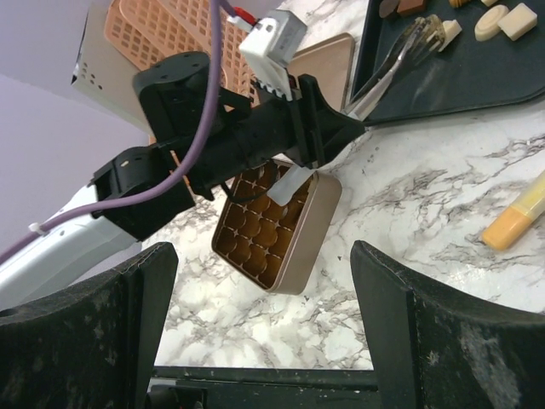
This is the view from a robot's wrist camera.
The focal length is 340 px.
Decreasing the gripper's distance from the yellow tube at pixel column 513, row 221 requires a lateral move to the right.
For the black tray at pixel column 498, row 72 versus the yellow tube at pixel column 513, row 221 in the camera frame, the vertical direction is up.
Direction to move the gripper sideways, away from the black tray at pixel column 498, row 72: left.
